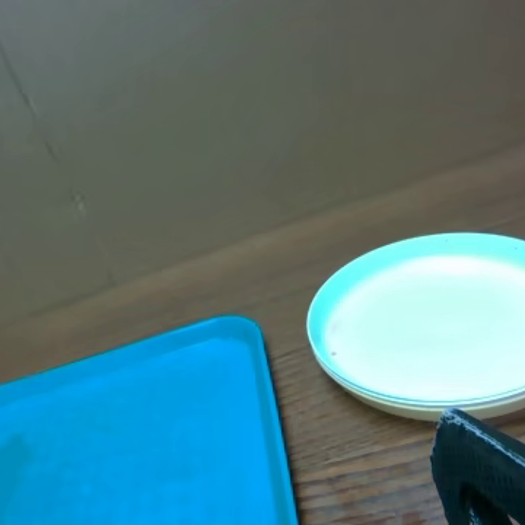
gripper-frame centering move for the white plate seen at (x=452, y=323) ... Right: 7.2 inches, then down: 4.6 inches.
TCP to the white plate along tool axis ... 9.0 inches.
